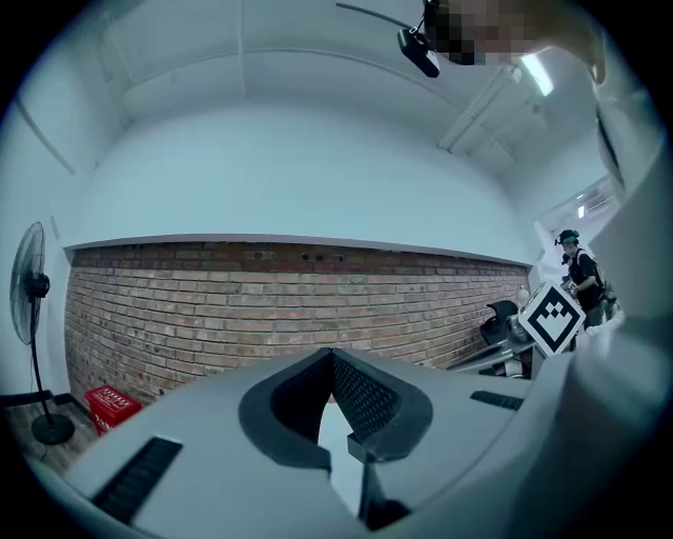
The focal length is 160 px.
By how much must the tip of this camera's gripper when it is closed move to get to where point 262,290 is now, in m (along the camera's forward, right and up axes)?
(0.652, -0.383, -0.050)

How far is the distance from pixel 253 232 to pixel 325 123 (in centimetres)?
114.2

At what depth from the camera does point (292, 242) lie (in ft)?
2.596

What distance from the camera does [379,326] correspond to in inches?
33.20

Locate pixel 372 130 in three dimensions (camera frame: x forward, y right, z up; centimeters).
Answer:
(117.1, 34.2, 130.0)

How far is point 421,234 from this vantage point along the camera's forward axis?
3.047ft

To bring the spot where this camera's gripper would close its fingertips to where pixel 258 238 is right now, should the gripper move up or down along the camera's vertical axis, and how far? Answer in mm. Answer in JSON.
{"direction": "up", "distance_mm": 209}

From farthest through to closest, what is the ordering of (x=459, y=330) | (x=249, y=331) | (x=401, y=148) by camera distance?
(x=401, y=148) > (x=459, y=330) > (x=249, y=331)

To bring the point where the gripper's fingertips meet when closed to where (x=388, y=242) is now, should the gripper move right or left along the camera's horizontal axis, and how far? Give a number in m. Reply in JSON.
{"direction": "right", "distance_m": 0.284}

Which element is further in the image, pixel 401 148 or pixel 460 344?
pixel 401 148

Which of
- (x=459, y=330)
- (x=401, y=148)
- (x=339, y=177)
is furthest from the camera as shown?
(x=401, y=148)

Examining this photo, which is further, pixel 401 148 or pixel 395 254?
pixel 401 148

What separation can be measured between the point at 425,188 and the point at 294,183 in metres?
0.998

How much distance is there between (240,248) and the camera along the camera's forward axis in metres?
0.790

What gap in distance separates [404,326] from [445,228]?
2.521ft

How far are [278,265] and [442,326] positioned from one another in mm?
1128

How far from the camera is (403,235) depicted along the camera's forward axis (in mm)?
887

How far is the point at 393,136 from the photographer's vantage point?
48.40 inches

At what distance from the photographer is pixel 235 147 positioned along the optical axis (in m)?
0.794

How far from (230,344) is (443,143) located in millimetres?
2798

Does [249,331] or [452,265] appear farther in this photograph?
[452,265]

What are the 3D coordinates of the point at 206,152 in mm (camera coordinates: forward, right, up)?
(742, -874, 797)

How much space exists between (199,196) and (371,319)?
118.2 centimetres

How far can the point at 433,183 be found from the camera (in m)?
1.150

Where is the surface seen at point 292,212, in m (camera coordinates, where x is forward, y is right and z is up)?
(0.760, -0.218, 0.292)

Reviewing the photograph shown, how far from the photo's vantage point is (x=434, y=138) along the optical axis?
1.517 m

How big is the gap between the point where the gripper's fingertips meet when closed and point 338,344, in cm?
73.7
